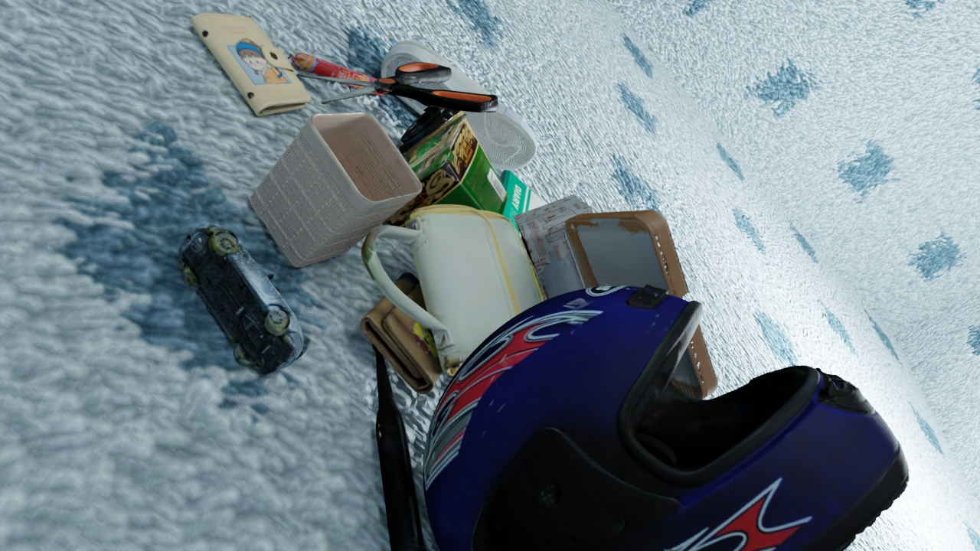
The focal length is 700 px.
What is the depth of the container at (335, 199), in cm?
61.4
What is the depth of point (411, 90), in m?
0.782
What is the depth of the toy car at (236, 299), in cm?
51.8
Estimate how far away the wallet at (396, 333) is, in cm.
64.9
